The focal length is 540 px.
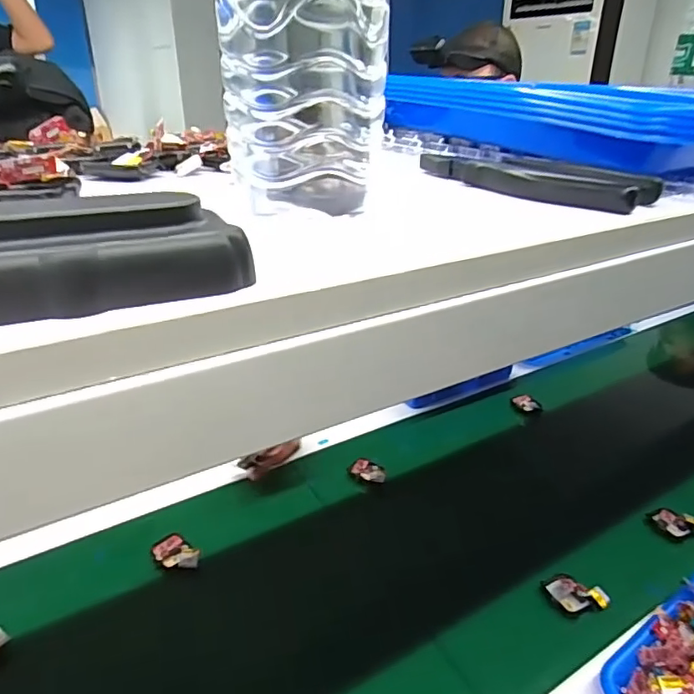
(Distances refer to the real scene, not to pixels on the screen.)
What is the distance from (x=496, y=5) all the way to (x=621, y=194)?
2.376 meters

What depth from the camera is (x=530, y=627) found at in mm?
554

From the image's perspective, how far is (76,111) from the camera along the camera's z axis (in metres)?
0.816

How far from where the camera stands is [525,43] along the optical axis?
6.900 ft

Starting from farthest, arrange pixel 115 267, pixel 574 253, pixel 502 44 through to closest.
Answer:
pixel 502 44 → pixel 574 253 → pixel 115 267

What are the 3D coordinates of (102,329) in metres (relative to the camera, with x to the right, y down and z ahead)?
(-0.070, -0.005, 0.156)

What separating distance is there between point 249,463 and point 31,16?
1.445 m

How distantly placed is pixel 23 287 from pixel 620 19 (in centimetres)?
231.3

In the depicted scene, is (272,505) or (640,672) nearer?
(640,672)

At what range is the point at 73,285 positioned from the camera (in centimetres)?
15.6

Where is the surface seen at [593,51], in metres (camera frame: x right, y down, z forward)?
(0.868, -1.042, 1.919)

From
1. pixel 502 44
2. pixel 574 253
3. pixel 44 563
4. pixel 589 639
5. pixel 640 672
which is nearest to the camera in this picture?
pixel 574 253

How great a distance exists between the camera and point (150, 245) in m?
0.165

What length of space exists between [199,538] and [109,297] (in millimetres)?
564

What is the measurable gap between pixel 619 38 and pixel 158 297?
7.630 ft

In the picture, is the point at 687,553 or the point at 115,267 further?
the point at 687,553

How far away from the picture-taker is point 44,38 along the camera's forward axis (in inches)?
57.58

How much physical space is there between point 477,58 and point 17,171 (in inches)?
45.63

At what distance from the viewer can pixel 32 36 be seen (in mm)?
1442

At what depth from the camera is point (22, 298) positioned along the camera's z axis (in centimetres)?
15.2

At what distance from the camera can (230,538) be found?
0.663 m

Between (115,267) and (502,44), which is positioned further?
(502,44)

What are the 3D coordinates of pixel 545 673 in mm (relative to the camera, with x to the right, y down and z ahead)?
(187, 308, 514)
